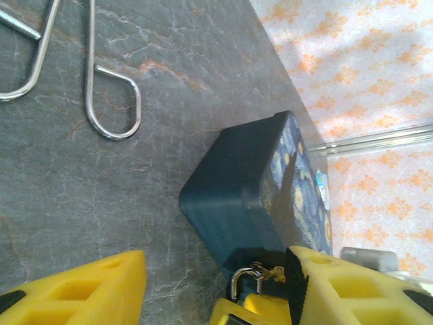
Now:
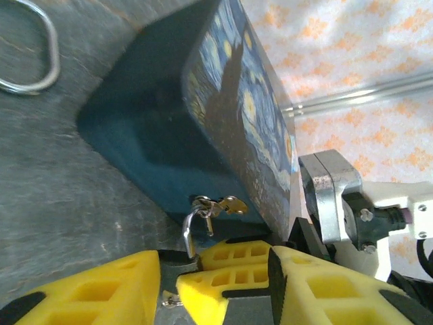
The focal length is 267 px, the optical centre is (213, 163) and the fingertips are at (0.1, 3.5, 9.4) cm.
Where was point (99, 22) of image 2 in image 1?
[166, 83]
